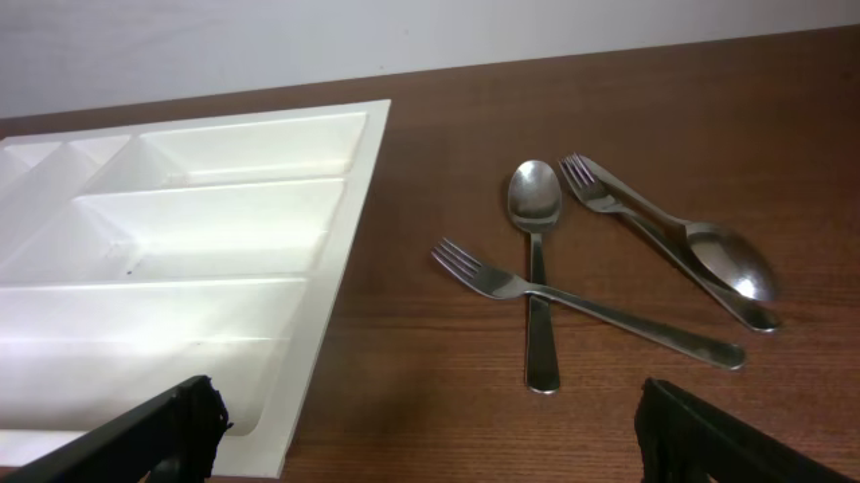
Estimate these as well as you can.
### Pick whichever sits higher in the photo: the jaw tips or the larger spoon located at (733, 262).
the larger spoon located at (733, 262)

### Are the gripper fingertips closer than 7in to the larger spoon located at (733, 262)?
no

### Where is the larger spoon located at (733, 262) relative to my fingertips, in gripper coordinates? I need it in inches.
right by 7.7, then down by 2.2, then forward by 6.9

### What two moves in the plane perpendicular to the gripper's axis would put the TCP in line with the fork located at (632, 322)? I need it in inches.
right by 5.0, then down by 3.4

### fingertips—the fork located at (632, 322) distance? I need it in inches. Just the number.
8.5

